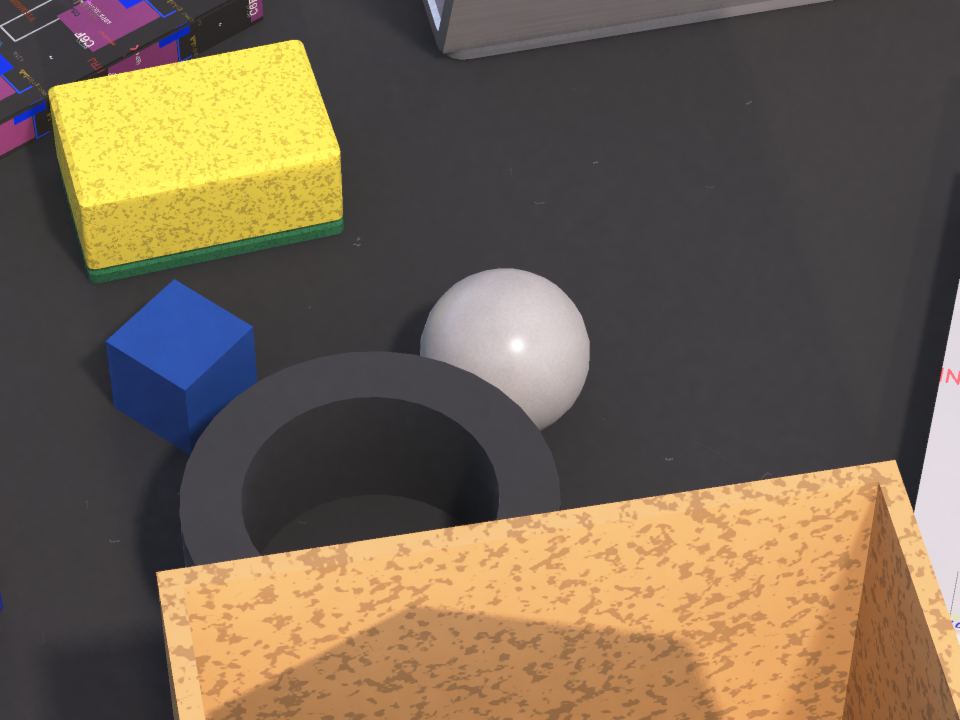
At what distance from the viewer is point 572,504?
1.031 meters

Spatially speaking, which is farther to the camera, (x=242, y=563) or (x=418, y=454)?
(x=418, y=454)

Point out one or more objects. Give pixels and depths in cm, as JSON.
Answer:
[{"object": "ball", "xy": [513, 339], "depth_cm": 100.9}]

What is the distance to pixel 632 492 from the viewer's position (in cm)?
103.4

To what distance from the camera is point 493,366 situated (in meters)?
1.010

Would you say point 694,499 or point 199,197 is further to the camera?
point 199,197

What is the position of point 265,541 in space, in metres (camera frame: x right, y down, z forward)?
(-0.066, 0.056, 1.018)

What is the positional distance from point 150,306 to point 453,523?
118 mm

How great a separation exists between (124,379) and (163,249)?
0.063 m

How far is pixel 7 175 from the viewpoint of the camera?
44.12 inches

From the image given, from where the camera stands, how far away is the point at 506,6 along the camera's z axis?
1.120m

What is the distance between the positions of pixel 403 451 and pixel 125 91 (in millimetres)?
167

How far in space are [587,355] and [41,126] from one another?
22.2 centimetres

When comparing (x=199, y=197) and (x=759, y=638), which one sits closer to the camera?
(x=759, y=638)

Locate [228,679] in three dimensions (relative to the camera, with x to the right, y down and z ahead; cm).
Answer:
(-6.8, 8.7, 89.7)

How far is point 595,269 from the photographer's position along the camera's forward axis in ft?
3.589

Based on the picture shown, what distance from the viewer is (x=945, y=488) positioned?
1.005 metres

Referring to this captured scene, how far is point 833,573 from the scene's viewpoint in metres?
0.914
